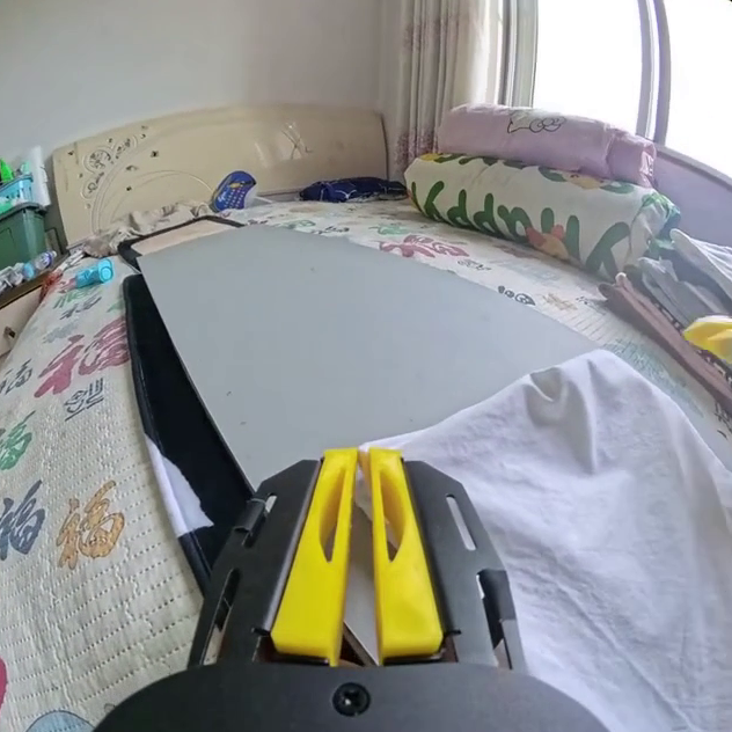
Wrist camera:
**Let me know the depth of point <539, 582>. Tell me briefly.**
The z-distance from the camera to point <539, 582> is 7.4 in.

**Let me know the depth of point <407, 278>. Tell me briefly.**
The z-distance from the camera to point <407, 278> is 28.8 in.

**Let me know the depth of point <619, 572>. Tell me briefly.**
The z-distance from the camera to point <619, 572> is 7.4 in.

**Let me know the depth of point <158, 546>. Tell me briefly.**
The z-distance from the camera to point <158, 546> is 8.7 in.

**Let me know the depth of point <458, 210>. Tell me briefly.**
The z-distance from the camera to point <458, 210> is 61.2 in.

**Let me know the depth of point <176, 461>. Tell me briefly.**
The z-distance from the camera to point <176, 461> is 11.6 in.

**Compute the norm of the vector from point <619, 572> to point <89, 599>. Tell me briefly.**
The distance of point <619, 572> from point <89, 599> is about 18.4 in.

